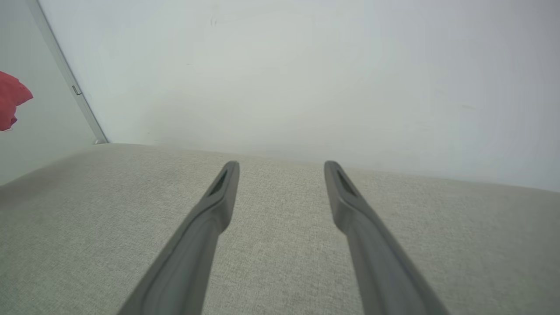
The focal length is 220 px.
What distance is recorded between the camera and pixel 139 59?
0.629 m

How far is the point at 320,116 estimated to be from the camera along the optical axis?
52.7 cm

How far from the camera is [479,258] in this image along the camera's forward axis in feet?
0.678

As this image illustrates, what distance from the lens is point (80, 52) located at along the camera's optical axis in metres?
0.697

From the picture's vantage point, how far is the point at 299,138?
57.7cm

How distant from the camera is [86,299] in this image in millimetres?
197

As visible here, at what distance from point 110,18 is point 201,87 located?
1.116ft

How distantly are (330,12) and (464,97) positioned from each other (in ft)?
1.036

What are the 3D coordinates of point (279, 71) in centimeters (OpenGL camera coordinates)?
(0.1, 20.1, -50.7)

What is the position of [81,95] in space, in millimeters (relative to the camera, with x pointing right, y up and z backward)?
(-763, 233, -793)

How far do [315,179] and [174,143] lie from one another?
59.9cm

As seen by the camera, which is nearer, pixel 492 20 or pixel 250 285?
pixel 250 285

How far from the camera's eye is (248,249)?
0.764 ft

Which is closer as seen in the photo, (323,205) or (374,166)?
(323,205)

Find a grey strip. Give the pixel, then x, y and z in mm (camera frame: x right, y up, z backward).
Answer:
(66, 74), at (-779, 296, -741)

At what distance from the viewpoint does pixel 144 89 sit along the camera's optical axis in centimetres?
68.2

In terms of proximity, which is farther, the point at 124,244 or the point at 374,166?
the point at 374,166

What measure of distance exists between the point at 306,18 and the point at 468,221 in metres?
0.444
